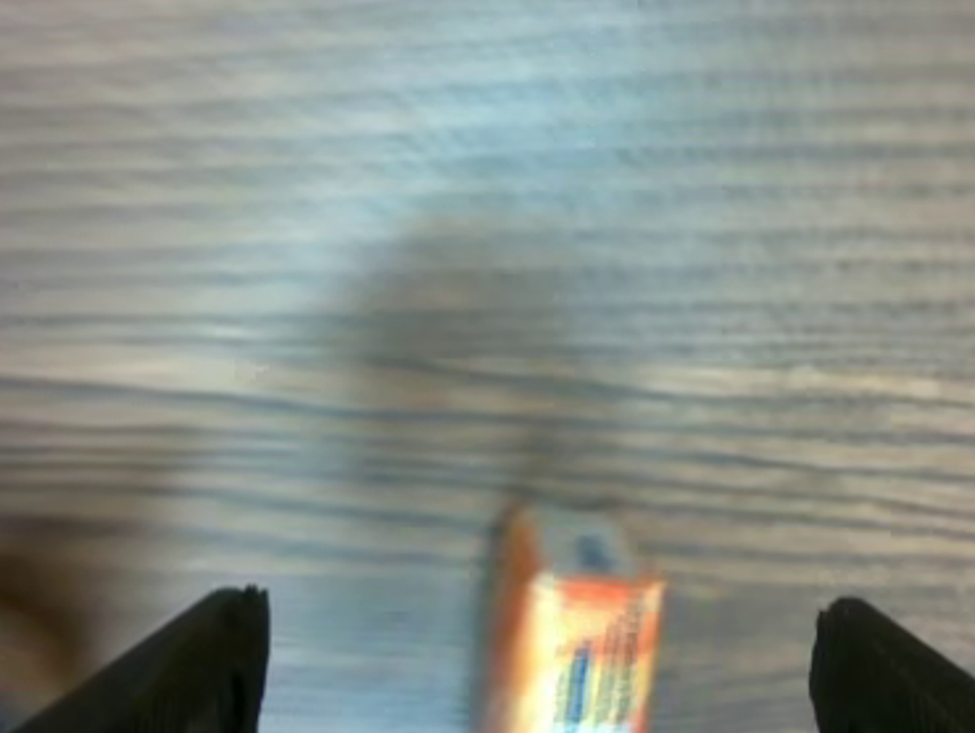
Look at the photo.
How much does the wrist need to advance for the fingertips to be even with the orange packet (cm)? 4.2 centimetres
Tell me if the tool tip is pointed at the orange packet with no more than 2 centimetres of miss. No
